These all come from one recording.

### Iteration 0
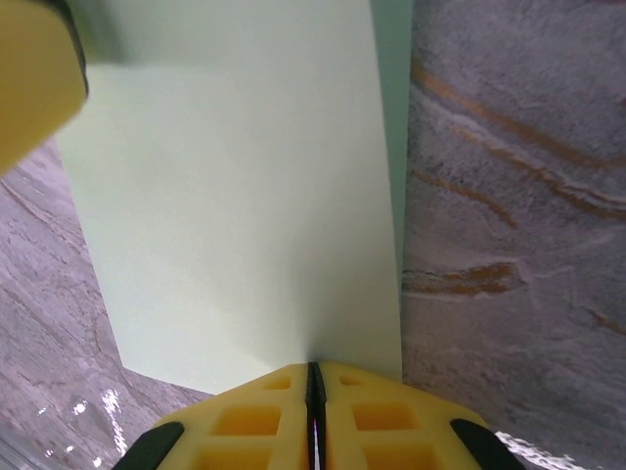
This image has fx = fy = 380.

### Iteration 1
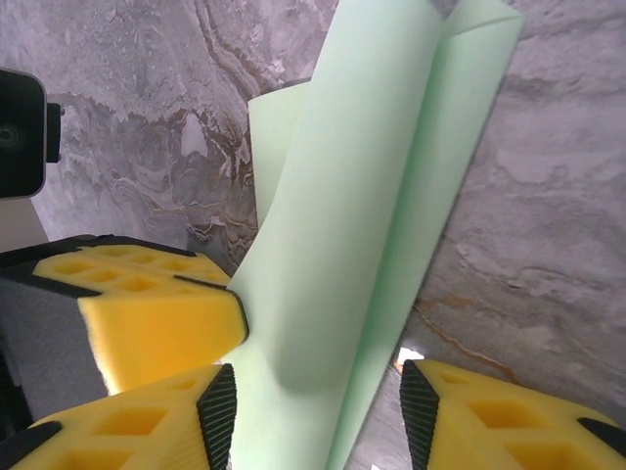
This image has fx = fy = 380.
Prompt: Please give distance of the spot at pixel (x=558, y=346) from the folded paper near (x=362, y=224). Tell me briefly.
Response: It comes to 4.7 cm.

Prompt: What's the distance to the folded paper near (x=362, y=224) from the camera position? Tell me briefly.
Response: That's 9.1 cm.

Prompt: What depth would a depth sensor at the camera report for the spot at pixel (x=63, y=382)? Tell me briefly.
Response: 10.1 cm or so.

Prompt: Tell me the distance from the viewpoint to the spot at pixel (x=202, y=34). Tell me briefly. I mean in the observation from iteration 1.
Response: About 14.5 cm from the camera.

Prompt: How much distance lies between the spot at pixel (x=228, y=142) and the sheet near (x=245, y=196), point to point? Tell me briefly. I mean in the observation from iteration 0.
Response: That's roughly 1.1 cm.

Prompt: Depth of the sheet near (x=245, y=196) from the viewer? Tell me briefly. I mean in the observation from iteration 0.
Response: 8.0 cm.

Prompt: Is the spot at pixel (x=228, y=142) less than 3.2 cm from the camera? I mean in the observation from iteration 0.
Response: No

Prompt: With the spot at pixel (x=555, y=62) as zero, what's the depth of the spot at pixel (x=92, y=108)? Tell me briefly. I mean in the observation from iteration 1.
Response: The gap is 17.2 cm.

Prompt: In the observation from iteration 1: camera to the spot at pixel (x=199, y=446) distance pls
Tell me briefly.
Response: I'd estimate 7.1 cm.

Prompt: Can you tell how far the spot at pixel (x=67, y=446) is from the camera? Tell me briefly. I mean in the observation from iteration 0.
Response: Looks like 20.6 cm.

